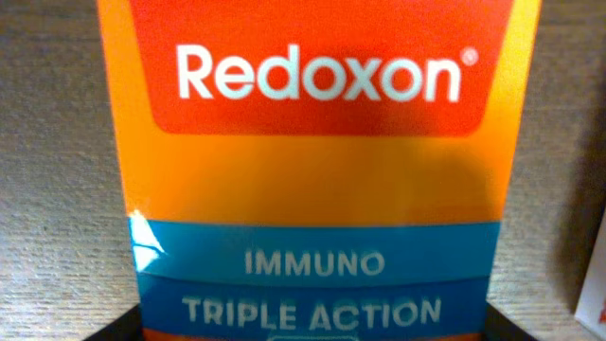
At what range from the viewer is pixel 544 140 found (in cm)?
9.3

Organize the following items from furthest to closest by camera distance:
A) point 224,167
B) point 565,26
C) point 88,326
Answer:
point 88,326
point 565,26
point 224,167

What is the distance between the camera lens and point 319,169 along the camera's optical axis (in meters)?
0.049

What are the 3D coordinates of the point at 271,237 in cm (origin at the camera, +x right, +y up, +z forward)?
(-0.5, -1.1, 5.1)

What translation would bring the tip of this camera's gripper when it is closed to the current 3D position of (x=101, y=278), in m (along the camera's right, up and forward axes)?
(-0.068, -0.003, 0.009)

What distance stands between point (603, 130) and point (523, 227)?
0.037 m

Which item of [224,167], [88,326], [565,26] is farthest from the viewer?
[88,326]

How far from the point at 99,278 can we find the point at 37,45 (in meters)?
0.075

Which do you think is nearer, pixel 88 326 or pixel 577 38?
pixel 577 38

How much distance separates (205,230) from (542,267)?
0.111 metres

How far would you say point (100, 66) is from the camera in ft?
0.295

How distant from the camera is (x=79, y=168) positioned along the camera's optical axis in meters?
0.096

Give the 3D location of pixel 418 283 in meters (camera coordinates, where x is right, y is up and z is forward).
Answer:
(0.021, -0.020, 0.053)

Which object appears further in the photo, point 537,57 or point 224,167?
point 537,57

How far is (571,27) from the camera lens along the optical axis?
0.284ft

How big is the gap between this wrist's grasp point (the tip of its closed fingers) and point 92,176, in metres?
0.073

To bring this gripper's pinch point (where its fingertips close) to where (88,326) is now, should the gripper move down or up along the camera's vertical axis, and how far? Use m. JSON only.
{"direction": "down", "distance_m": 0.021}

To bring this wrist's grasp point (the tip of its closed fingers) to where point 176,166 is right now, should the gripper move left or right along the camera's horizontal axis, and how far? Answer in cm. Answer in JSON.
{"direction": "left", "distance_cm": 2.0}

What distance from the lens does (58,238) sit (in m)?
0.101

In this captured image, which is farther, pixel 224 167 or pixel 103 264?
pixel 103 264

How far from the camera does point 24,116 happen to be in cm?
9.3

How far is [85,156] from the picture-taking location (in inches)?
3.76

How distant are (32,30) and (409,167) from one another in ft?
0.360

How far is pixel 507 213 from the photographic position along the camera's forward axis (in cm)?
9.7

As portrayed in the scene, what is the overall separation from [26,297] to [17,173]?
0.044 m

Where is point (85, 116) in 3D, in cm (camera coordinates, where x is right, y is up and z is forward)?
(-6.5, 1.6, 9.3)

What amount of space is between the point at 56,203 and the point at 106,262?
25mm
